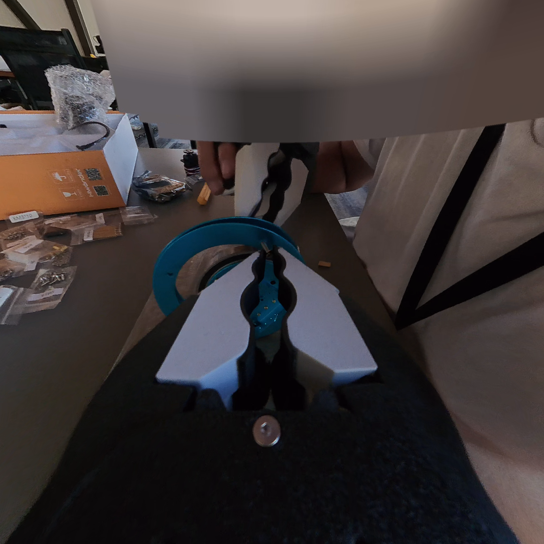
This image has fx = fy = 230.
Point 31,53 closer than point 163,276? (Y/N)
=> N.
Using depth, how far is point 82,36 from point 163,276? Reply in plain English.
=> Between point 82,36 and point 163,276, the distance is 277 inches.
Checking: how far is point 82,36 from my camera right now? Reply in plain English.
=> The scene depth at point 82,36 is 170 inches.
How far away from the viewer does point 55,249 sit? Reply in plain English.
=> The distance from the camera to point 55,249 is 11 inches.
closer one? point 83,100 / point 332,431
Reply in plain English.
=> In the depth comparison of point 83,100 and point 332,431, the closer one is point 332,431.
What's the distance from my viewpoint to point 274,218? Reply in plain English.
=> Point 274,218 sits 7 inches from the camera.
